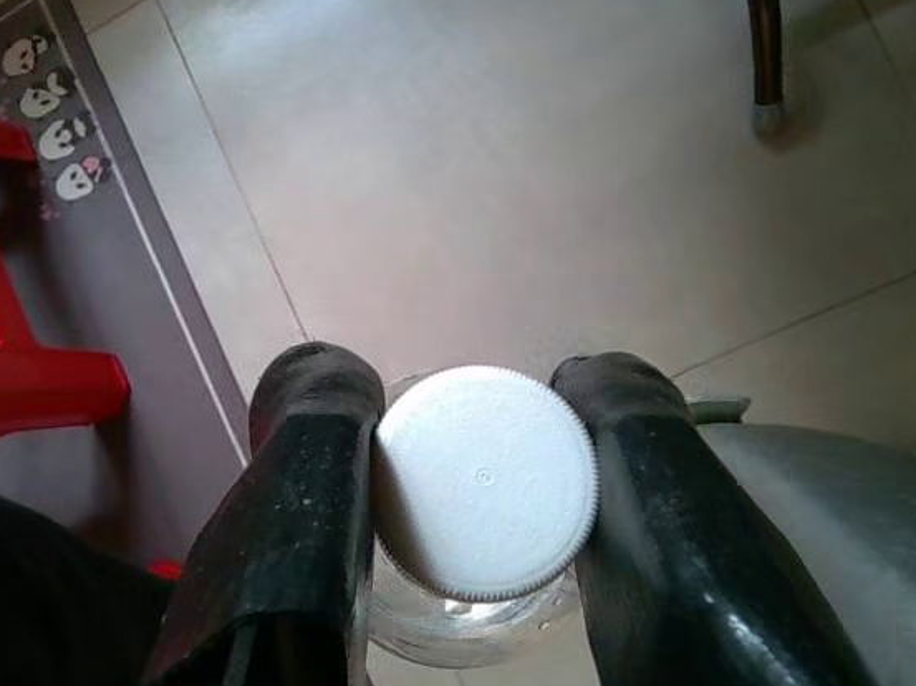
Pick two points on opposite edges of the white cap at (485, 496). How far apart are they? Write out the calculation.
Actual size ≈ 2.6 cm
Edges: (485, 367), (485, 600)
Apparent size = 600 − 367 = 233 px
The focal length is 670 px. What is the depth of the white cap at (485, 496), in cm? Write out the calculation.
Depth = focal length × actual size ÷ apparent size = 670 × 2.6 ÷ 233 = 7.5 cm
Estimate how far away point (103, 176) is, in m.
0.74
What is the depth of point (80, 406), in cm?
70.0
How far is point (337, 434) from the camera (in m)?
0.07
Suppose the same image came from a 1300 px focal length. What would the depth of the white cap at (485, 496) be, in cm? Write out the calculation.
Depth = focal length × actual size ÷ apparent size = 1300 × 2.6 ÷ 233 = 14.5 cm
